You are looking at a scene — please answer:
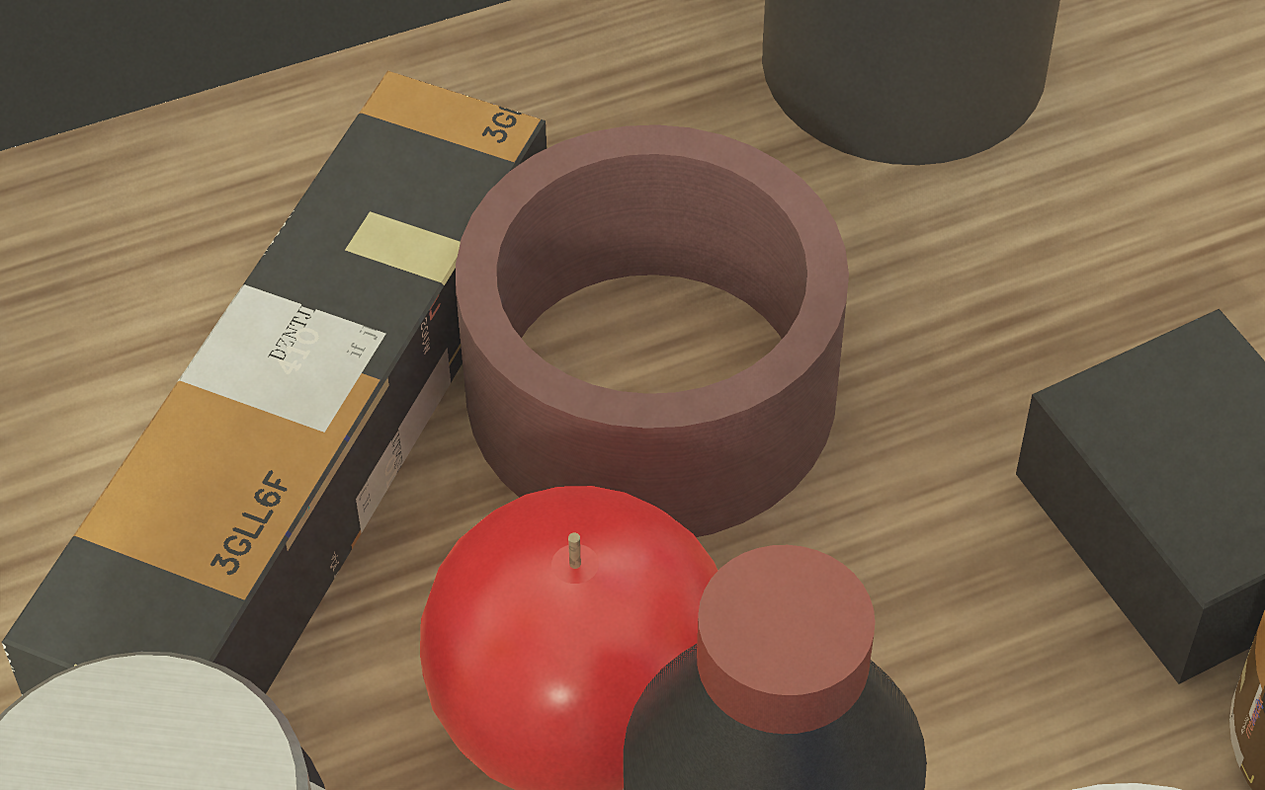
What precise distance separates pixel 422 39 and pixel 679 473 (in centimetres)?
19.0

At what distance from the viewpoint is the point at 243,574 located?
57.9 cm

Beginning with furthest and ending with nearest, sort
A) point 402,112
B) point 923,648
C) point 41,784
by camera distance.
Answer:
1. point 402,112
2. point 923,648
3. point 41,784

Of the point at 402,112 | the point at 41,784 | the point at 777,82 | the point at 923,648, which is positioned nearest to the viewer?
the point at 41,784

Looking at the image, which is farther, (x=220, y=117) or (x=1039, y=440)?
(x=220, y=117)

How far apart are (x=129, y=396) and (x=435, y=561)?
96 millimetres

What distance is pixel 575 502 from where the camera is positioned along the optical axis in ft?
1.850

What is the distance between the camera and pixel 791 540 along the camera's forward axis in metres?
0.631

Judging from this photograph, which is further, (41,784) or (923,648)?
(923,648)

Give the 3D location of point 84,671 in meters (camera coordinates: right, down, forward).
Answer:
(-0.104, 0.052, 0.482)

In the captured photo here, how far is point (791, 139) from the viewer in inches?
28.04

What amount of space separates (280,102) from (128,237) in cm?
6.2

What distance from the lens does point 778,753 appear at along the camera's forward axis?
43.9cm

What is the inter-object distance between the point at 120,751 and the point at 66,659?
0.099 metres

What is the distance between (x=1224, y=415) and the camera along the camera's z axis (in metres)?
0.610

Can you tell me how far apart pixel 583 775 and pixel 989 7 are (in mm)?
238

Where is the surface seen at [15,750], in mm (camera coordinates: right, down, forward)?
(-114, 66, 472)

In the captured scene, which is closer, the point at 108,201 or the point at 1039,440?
the point at 1039,440

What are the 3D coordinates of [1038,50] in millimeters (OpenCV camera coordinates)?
(111, -94, 693)

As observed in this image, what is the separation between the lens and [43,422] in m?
0.654

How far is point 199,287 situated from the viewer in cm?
68.1

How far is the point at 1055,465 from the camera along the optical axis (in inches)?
24.37

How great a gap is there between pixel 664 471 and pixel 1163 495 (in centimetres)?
11.7
